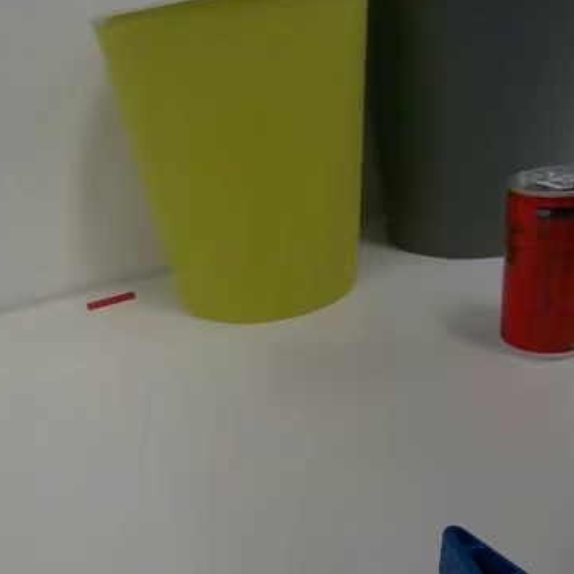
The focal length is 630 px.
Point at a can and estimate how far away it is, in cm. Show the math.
Pixel: (552, 262)
Edge pixels: (548, 354), (555, 166)
Apparent size = sqrt((555 - 548)^2 + (354 - 166)^2) = 188 px
Actual size ≈ 11.1 cm
Distance from the camera = focal length * actual size / apparent size = 630 * 11.1 / 188 = 37.2 cm
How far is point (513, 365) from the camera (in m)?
0.384
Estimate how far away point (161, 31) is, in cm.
38.4
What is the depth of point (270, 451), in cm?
35.0
